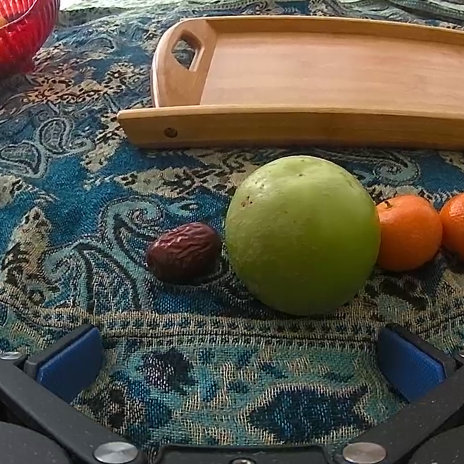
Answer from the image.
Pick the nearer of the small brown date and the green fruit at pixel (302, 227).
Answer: The green fruit.
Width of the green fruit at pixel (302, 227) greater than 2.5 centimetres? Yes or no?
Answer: Yes.
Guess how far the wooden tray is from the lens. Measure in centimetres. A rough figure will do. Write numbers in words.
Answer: Thirty-two centimetres.
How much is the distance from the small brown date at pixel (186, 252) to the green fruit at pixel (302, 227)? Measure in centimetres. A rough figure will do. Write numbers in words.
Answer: Five centimetres.
